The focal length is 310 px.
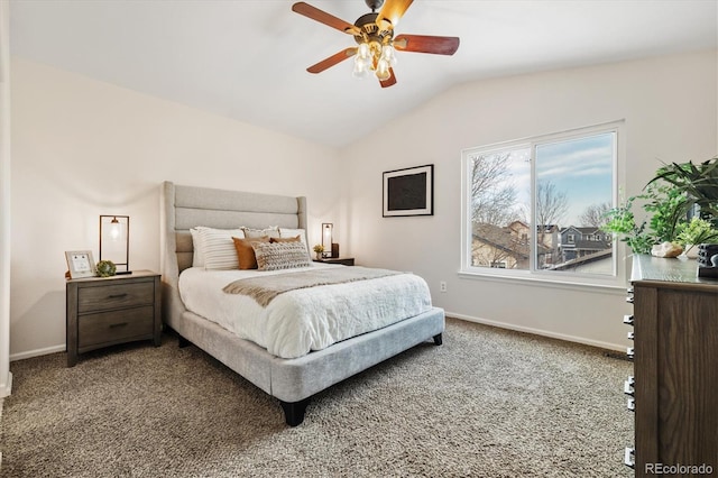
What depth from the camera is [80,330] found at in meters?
2.54

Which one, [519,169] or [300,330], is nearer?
[300,330]

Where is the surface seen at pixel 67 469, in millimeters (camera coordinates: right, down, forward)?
(-1332, 1055, 1429)

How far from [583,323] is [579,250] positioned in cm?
73

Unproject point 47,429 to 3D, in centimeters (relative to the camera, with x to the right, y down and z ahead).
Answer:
(-171, 104, 171)

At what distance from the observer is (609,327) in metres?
2.93

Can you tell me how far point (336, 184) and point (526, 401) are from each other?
159 inches

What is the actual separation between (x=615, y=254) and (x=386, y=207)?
106 inches

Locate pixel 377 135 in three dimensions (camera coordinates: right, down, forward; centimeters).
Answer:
(28, -158, 475)

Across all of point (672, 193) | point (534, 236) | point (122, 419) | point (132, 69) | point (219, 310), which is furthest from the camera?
point (534, 236)

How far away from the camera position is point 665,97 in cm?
266

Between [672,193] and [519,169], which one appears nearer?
[672,193]

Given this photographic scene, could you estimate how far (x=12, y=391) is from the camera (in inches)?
82.7

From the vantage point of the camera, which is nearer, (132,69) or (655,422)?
(655,422)

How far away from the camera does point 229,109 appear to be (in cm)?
370

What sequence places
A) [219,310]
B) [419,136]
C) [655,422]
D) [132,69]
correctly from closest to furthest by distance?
[655,422] < [219,310] < [132,69] < [419,136]

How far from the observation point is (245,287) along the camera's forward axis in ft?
7.29

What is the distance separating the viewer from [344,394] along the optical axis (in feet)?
6.95

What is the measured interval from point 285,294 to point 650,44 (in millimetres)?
3470

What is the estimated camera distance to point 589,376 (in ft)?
7.82

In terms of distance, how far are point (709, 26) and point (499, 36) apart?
141 centimetres

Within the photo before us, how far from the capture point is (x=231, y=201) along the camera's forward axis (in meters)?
3.77

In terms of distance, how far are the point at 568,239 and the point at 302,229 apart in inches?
125
